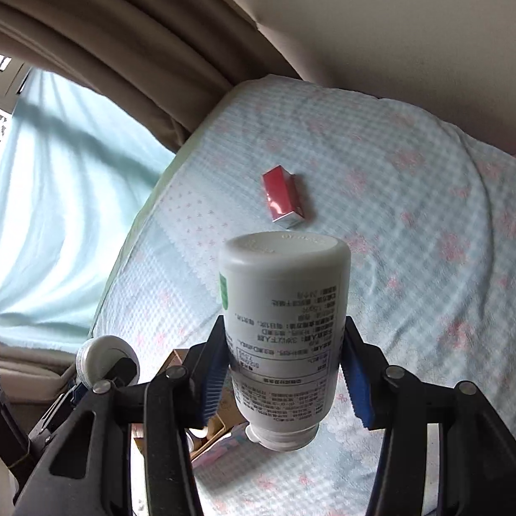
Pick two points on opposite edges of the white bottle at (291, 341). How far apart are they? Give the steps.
Real size ≈ 4.3 cm
Endpoints: (226, 337), (341, 345)
Size in pixels = sqrt((341 - 226)^2 + (345 - 337)^2) = 115 px
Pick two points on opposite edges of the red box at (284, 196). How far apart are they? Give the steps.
Real size ≈ 5.7 cm
Endpoints: (267, 201), (297, 193)
Size in pixels = sqrt((297 - 267)^2 + (201 - 193)^2) = 31 px
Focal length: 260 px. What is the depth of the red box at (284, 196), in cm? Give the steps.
Distance = focal length * real size / size in pixels = 260 * 5.7 / 31 = 47.8 cm
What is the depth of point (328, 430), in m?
0.34
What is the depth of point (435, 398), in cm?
6.4
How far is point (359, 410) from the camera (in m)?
0.07
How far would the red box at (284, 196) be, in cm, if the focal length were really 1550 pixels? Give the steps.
Distance = focal length * real size / size in pixels = 1550 * 5.7 / 31 = 285.0 cm
